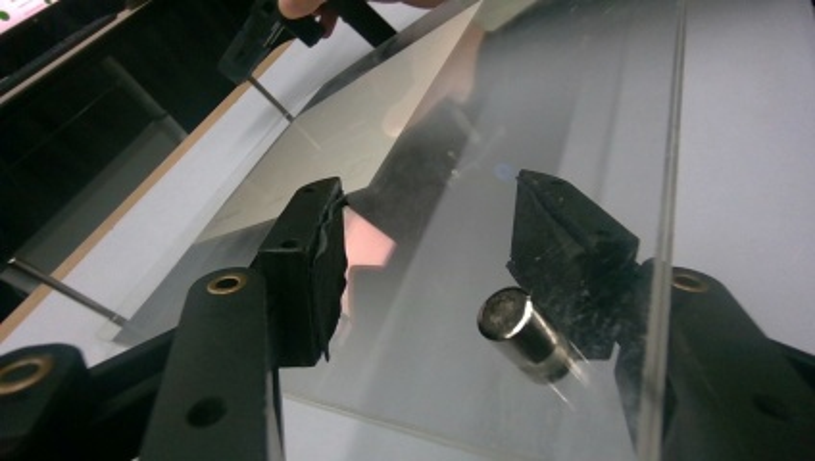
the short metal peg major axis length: 22 mm
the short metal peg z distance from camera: 84 mm
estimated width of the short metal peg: 11 mm
